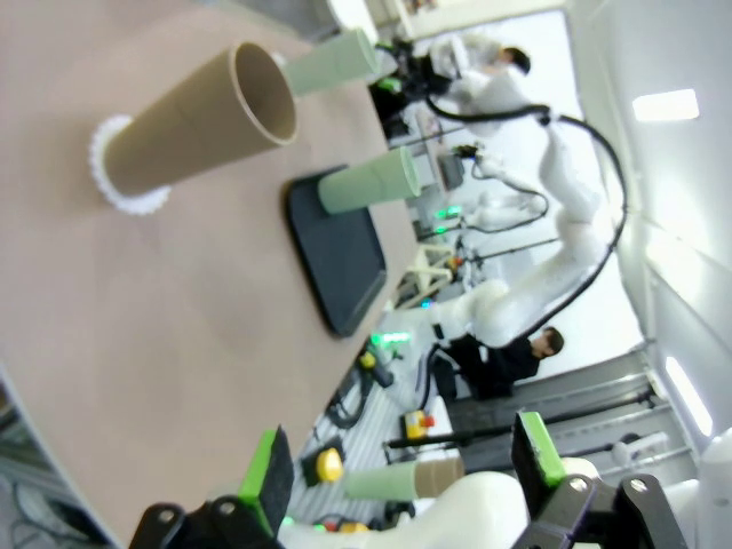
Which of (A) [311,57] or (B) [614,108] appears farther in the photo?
(B) [614,108]

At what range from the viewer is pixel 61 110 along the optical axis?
25.8 cm

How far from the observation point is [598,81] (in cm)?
314.6

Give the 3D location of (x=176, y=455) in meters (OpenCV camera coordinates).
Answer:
(-0.165, 0.152, 0.315)

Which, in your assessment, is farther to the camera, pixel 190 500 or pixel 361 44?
pixel 361 44

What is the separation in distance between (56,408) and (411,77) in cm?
80.7

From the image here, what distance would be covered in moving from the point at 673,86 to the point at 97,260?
3418 millimetres

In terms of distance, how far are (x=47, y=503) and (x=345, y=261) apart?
0.939 meters

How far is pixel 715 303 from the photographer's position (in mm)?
2456

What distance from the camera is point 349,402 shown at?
963mm

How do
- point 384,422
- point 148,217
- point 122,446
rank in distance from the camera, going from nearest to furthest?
point 122,446
point 148,217
point 384,422

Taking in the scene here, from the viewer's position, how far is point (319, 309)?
2.045 feet

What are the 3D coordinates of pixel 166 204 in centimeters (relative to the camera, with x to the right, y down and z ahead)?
(-19.5, -7.5, 36.9)

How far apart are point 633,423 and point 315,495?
3.883 m

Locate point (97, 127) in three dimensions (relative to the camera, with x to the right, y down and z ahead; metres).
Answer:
(-0.238, -0.135, 0.296)

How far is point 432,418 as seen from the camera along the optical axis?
128.4 cm

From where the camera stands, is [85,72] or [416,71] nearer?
[85,72]

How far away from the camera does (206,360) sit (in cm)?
38.1

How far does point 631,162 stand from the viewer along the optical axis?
3358 millimetres

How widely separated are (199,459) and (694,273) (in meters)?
3.750

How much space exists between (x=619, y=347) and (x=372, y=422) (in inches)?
156.23

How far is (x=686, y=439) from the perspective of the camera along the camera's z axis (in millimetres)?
2848

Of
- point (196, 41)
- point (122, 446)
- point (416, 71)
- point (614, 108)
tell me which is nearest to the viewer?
point (122, 446)
